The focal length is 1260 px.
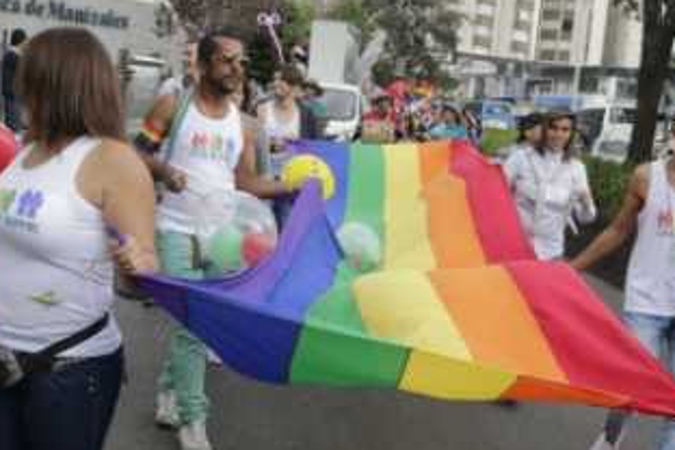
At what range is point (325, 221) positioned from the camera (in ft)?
15.4

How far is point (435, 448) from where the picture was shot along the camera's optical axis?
649cm

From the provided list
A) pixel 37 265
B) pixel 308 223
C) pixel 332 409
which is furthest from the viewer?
pixel 332 409

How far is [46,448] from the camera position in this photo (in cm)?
330

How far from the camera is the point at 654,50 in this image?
67.0ft

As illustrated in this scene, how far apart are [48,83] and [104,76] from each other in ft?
0.48

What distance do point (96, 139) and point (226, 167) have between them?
2527 millimetres

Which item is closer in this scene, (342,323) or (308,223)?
(342,323)

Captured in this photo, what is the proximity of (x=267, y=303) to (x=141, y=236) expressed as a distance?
2.23ft

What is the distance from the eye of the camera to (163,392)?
20.8 ft

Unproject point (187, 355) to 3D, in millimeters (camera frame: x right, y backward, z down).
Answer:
(-699, -5842, 608)

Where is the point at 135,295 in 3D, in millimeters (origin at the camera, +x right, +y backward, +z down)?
(-572, -3564, 199)

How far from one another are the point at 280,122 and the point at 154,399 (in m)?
3.51

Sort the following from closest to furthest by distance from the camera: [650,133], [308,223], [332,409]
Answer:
[308,223] < [332,409] < [650,133]

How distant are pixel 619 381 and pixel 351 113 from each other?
21.1 metres

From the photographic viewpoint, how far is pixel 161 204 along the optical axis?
19.9 feet

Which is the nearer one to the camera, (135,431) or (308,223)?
(308,223)

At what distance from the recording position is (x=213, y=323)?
3.80 metres

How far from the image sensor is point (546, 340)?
12.9 feet

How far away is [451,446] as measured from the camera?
658 cm

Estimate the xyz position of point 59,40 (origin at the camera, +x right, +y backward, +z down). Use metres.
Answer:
(-0.72, -3.28, -0.47)

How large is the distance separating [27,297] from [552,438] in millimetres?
4321

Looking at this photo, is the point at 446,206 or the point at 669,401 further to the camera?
the point at 446,206
